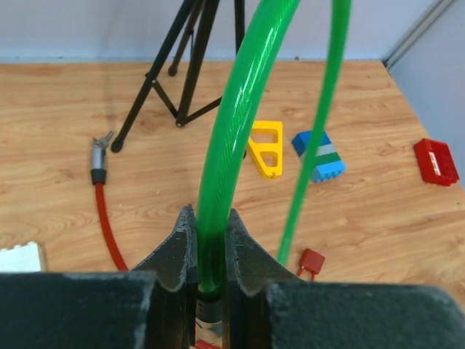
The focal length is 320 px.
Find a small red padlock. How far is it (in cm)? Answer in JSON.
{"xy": [311, 260], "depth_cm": 50.8}
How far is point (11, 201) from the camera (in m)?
0.455
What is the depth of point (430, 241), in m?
0.611
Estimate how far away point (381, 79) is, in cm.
82.4
